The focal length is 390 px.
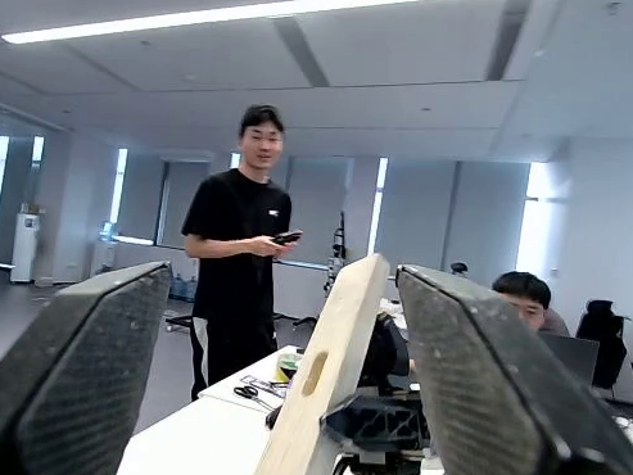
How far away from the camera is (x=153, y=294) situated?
0.278ft

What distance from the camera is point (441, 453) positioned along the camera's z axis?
0.075 metres

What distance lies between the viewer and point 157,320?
0.089 metres

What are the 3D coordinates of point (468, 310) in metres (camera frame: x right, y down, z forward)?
(0.026, 0.013, 0.069)

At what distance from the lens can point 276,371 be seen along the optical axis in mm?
1167

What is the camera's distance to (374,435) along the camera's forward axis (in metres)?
0.225

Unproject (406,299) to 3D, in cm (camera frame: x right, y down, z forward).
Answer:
(2.1, 1.5, 9.3)

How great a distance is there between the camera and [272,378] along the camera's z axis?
1141 millimetres

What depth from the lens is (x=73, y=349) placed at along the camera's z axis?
2.25 inches

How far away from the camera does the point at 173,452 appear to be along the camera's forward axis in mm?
674

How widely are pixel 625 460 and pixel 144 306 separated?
0.268 feet

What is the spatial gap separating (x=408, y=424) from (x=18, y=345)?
0.757 ft

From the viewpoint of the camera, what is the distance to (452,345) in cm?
7.1

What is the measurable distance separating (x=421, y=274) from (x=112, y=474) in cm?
7.3

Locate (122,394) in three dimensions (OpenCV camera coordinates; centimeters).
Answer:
(-3.7, 3.0, 7.1)
